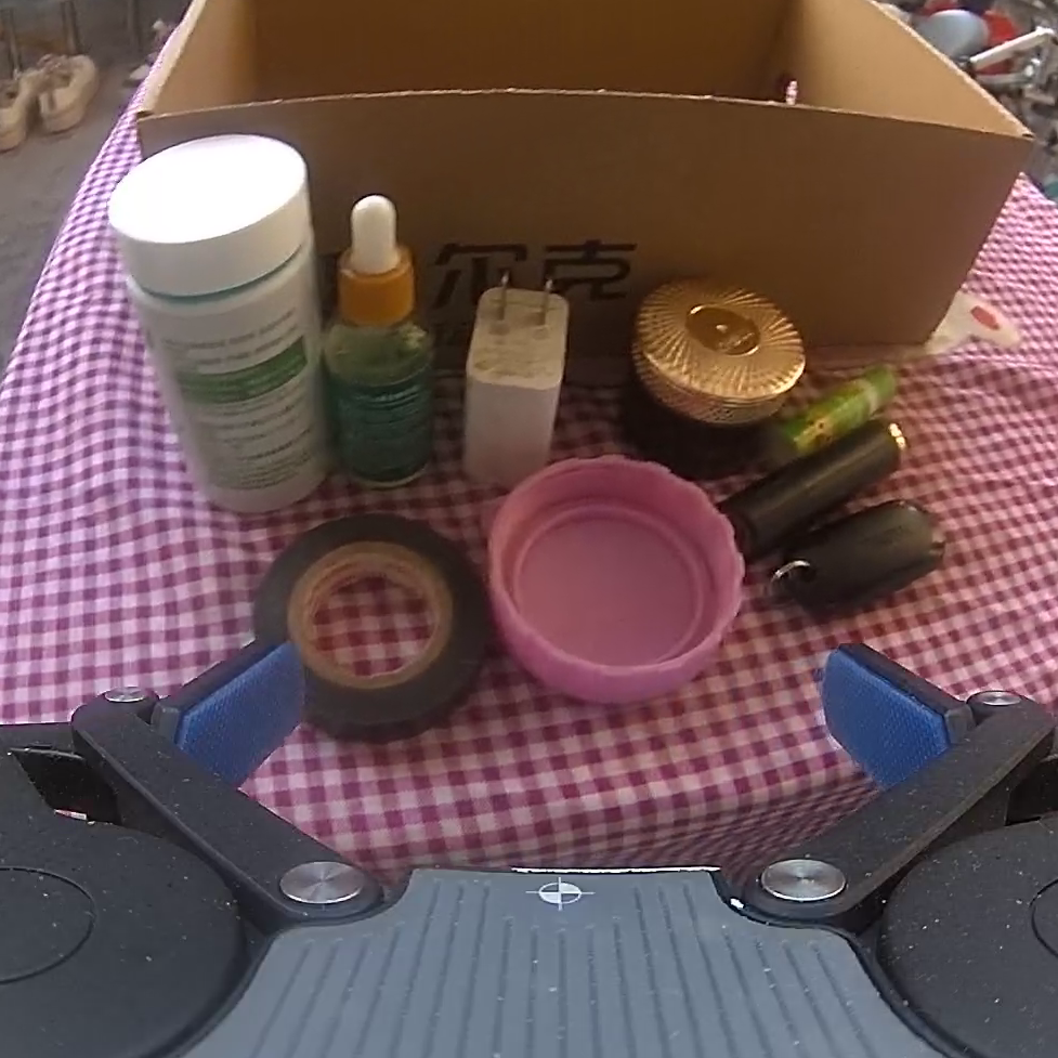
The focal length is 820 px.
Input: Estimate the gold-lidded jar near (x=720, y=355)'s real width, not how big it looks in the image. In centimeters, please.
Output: 5.4 cm.
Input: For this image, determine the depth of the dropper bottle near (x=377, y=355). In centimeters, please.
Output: 21.5 cm.
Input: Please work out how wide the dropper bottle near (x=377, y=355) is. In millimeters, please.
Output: 30 mm.
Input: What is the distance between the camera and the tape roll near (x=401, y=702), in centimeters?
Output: 19.6 cm.
